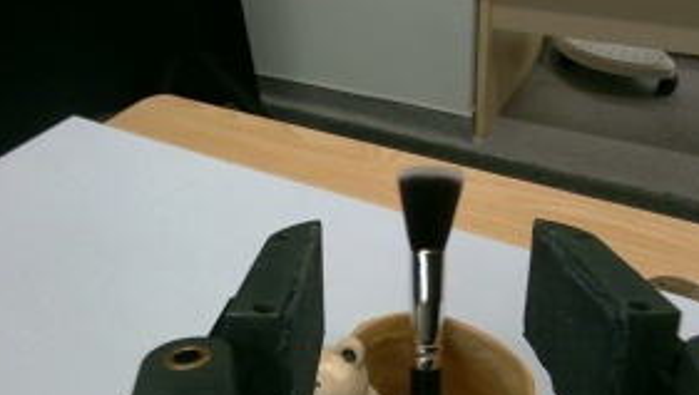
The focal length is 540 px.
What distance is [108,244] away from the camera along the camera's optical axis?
39.1cm

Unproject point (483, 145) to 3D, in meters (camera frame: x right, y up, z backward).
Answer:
(0.391, 0.150, -1.558)

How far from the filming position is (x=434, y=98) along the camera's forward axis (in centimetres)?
156.3

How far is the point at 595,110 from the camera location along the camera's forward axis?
1.65m

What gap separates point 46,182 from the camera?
1.518 feet

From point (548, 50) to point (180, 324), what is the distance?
197.6 centimetres

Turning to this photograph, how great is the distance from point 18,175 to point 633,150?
146.1 cm

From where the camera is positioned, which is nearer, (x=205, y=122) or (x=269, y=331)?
(x=269, y=331)

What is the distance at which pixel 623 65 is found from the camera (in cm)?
165.9

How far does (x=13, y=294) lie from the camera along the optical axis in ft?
1.18

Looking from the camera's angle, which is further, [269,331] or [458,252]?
[458,252]

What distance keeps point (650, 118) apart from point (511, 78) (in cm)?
43.1

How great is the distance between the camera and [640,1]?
3.884ft

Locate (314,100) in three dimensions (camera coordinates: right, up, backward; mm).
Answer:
(-109, 312, -1789)

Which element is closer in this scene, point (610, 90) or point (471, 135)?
point (471, 135)

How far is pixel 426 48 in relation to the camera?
4.860 ft

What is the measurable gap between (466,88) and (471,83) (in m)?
0.02

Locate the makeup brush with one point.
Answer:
(424, 306)
